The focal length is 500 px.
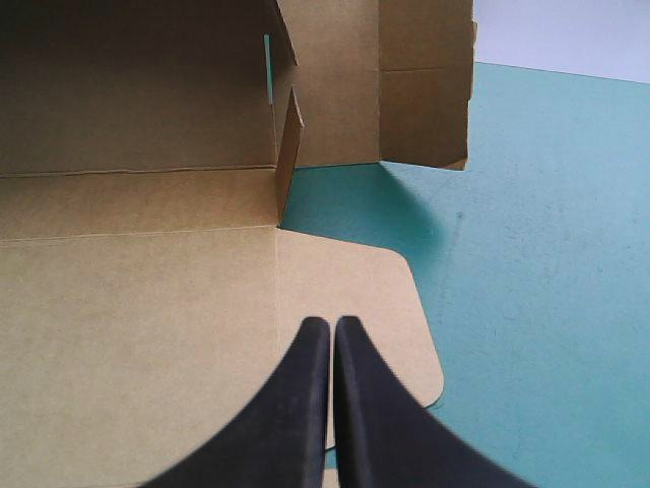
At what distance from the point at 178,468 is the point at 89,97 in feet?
1.331

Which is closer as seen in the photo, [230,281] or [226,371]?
[226,371]

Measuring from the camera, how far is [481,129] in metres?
0.548

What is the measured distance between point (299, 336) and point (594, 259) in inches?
14.15

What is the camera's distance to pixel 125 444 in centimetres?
25.6

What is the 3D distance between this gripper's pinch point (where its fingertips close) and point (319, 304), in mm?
217

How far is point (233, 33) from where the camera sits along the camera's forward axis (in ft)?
1.325

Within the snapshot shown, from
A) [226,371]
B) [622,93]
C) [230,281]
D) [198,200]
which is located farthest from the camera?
[622,93]

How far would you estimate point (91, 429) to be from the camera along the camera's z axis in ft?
0.853

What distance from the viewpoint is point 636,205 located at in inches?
17.84

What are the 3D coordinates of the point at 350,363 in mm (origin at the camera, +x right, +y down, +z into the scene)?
(5, 27, 94)

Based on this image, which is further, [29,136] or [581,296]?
[29,136]

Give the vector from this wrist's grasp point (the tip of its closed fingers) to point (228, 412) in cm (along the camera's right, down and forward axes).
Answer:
(-5.4, 7.2, 15.3)

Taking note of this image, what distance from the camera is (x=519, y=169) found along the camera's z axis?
1.605 feet

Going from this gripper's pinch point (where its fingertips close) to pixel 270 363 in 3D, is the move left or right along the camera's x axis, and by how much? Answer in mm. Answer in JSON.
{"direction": "left", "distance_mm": 33}

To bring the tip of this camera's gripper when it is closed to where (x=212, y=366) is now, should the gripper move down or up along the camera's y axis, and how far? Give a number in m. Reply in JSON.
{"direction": "down", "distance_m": 0.053}

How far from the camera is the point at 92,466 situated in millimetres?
247

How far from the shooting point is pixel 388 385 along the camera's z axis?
8.7 cm

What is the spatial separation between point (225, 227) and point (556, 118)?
406 millimetres

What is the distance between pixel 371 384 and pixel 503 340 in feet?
0.887

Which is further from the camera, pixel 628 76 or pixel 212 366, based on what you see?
pixel 628 76

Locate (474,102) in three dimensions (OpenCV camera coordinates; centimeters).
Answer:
(17.9, -14.0, 59.8)

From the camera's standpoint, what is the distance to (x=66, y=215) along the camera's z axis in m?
0.393

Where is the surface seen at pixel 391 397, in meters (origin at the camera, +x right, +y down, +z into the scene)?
(0.011, 0.029, 0.084)

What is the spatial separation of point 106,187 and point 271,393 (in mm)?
384

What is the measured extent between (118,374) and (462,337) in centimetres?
21.2

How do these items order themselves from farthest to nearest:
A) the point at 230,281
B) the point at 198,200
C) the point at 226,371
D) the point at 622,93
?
1. the point at 622,93
2. the point at 198,200
3. the point at 230,281
4. the point at 226,371
